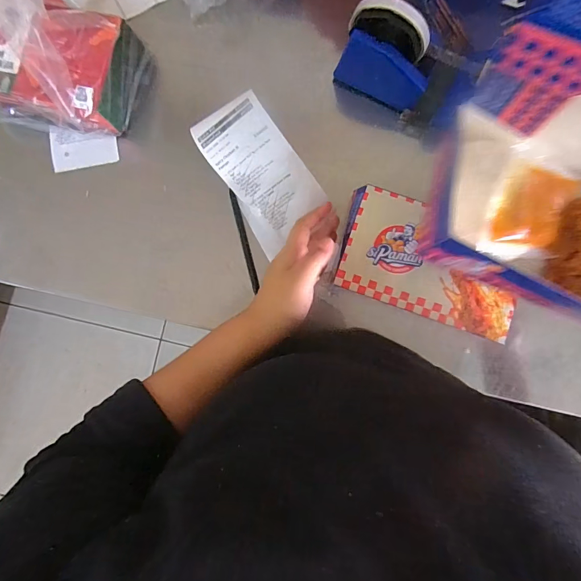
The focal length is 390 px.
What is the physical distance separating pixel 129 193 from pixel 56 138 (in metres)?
0.11

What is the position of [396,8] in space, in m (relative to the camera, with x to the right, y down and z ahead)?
(0.098, -0.259, 0.336)

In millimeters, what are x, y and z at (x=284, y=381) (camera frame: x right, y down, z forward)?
(-5, 74, 324)

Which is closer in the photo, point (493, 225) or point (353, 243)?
point (493, 225)

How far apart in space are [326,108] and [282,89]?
2.37 inches

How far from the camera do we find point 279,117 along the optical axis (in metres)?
0.46

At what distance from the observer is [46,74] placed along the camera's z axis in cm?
35.9

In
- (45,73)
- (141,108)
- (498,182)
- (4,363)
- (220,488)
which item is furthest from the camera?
(4,363)

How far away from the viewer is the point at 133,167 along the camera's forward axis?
462mm

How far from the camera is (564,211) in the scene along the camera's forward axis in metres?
0.28

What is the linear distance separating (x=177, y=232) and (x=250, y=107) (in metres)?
0.17

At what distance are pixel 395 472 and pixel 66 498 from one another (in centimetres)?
21.6

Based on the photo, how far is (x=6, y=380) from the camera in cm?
141.4

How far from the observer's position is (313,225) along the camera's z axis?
0.38 metres

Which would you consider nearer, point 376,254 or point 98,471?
point 98,471

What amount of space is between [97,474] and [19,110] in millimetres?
396

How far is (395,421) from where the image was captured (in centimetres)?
30.4

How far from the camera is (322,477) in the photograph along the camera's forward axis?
0.30 meters

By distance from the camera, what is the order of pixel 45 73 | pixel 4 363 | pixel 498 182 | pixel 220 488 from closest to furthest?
pixel 498 182, pixel 220 488, pixel 45 73, pixel 4 363

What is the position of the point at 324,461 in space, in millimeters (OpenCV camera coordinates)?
(26, 128, 302)

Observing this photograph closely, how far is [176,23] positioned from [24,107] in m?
0.20

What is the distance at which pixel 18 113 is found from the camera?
421 millimetres

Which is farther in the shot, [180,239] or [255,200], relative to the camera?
[180,239]
